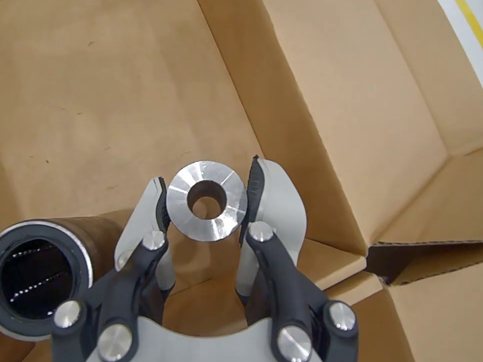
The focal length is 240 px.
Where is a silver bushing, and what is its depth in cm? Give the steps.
Position in the image: (182, 197)
Endpoints: (202, 241), (210, 161)
Size in the image = √((210 - 202)² + (241 - 161)²) = 80 px
True size ≈ 3.8 cm
Depth = focal length · true size / size in the image = 240 · 3.8 / 80 = 11.4 cm
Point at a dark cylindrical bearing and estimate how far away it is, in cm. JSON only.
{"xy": [37, 274], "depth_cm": 11.0}
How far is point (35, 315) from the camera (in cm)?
10.1
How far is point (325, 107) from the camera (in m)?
0.13
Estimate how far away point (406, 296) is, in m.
0.12
